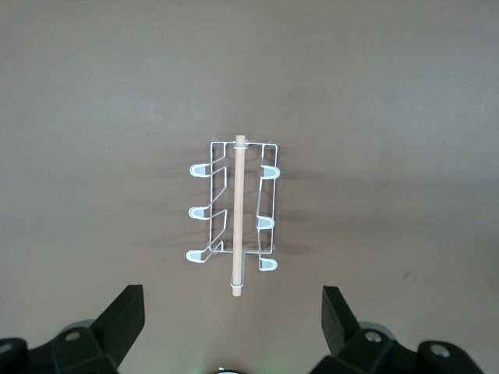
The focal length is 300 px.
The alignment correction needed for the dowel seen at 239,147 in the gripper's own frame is 1 centimeter left and 10 centimeters up.
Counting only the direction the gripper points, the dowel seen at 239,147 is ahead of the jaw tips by 28 centimeters.
